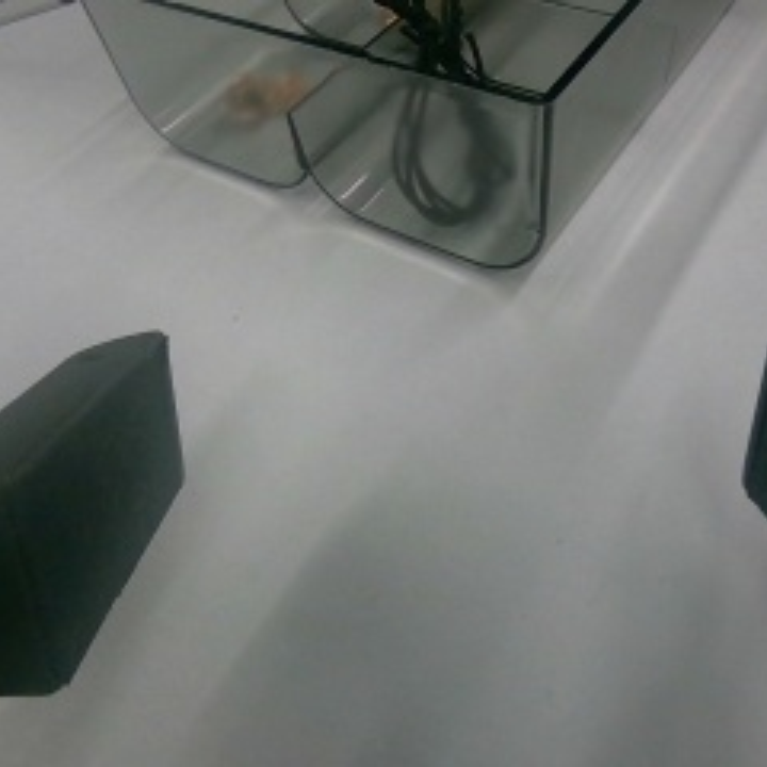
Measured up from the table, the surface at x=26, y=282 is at zero centimetres.
